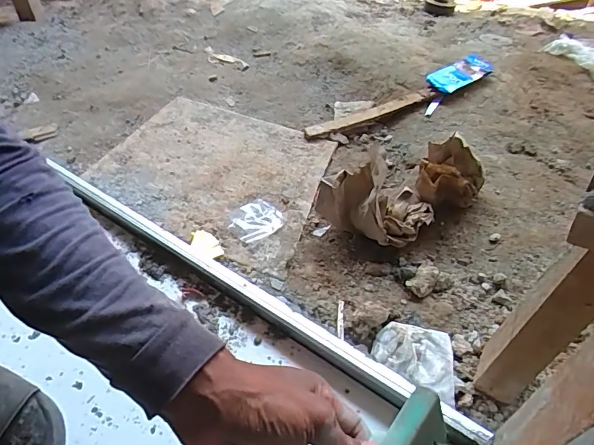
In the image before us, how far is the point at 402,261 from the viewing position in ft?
1.80

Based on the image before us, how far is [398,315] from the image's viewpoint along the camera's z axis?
19.77 inches

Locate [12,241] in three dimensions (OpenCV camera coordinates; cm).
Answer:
(-18.5, 1.3, 28.1)

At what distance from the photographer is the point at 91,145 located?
0.77 m

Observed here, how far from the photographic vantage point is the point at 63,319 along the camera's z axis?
27.9 centimetres

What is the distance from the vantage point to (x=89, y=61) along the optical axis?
0.95 meters

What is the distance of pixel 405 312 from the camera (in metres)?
0.51

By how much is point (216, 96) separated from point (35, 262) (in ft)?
2.09

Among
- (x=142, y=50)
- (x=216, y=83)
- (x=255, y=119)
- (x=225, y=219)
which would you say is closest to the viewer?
(x=225, y=219)

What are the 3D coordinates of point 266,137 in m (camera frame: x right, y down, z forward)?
(-0.054, -0.149, 0.754)

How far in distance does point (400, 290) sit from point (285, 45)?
638mm

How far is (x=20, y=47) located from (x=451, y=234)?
1.02 metres

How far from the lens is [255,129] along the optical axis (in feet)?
2.53

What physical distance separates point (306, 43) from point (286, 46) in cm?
4.5

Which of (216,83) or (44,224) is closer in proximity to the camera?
(44,224)

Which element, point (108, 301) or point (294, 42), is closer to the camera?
point (108, 301)

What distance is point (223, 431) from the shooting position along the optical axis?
27.8 centimetres

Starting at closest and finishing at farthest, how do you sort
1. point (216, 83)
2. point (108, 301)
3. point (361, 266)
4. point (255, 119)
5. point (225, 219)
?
point (108, 301) < point (361, 266) < point (225, 219) < point (255, 119) < point (216, 83)

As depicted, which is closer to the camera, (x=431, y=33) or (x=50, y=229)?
(x=50, y=229)

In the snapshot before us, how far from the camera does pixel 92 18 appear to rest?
3.532 feet

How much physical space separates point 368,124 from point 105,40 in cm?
66.9

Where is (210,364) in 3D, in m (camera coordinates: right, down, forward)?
(-0.057, 0.094, 0.285)

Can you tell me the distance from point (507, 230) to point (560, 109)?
0.29 metres
